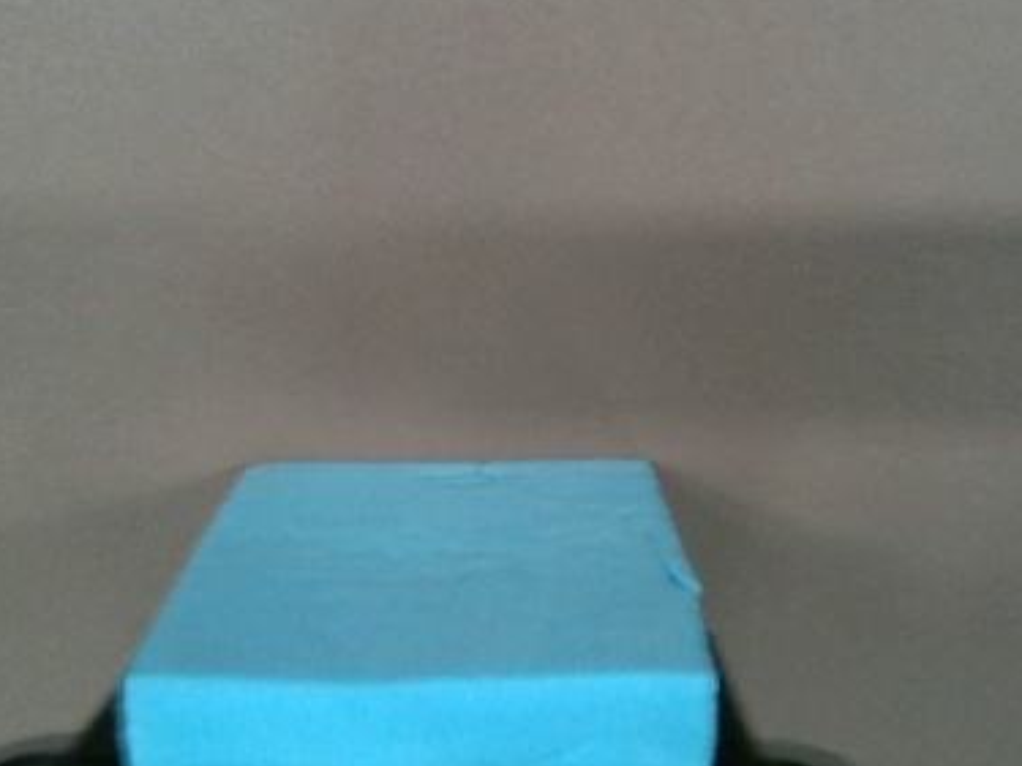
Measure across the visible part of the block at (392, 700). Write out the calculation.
Real size ≈ 6.1 cm
Endpoints: (121, 700), (715, 700)
Apparent size = 715 − 121 = 594 px
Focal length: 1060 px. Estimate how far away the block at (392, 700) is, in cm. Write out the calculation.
Distance from the camera = focal length × real size / apparent size = 1060 × 6.1 / 594 = 10.9 cm
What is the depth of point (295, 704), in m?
0.107
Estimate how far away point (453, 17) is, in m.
0.149
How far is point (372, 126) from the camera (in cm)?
15.2
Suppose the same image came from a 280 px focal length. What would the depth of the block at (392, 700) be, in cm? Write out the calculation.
Distance from the camera = focal length × real size / apparent size = 280 × 6.1 / 594 = 2.9 cm
